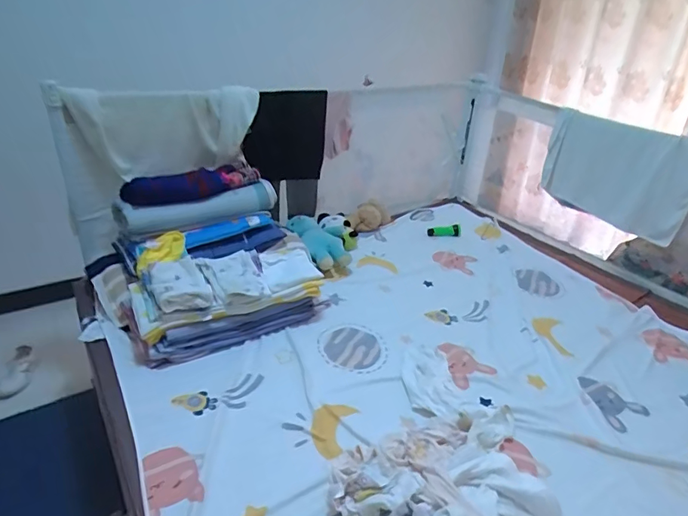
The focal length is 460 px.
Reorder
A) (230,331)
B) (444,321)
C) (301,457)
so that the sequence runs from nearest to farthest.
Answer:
(301,457) < (230,331) < (444,321)

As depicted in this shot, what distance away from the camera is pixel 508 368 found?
1.332 meters

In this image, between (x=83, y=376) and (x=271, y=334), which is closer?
(x=271, y=334)

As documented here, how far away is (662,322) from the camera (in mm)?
1472

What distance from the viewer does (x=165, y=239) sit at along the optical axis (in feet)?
4.660

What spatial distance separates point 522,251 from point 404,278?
1.924ft

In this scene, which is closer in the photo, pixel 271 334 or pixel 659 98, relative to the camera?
pixel 271 334

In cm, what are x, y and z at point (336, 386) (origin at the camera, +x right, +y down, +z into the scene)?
(-1.9, 35.2, 126.6)

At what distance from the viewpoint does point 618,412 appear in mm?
1175

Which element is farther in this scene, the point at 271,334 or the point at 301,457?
the point at 271,334

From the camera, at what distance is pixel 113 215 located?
5.408 feet

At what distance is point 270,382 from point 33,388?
1148 mm

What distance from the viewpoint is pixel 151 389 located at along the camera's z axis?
124.7cm

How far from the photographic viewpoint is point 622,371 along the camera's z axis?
4.279 feet

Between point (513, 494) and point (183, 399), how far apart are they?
803 mm

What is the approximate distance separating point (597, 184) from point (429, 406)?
1.175 meters

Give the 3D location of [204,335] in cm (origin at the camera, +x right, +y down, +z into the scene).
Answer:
(-39.0, 22.0, 131.9)

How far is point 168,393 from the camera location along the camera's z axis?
3.990 feet

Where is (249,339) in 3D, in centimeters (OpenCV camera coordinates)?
(-28.4, 24.7, 141.2)

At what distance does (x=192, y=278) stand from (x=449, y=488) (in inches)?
36.52

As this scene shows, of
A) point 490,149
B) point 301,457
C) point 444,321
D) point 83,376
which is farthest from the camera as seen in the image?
point 490,149

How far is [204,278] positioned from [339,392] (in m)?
0.535

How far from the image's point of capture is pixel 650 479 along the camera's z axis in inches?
39.33
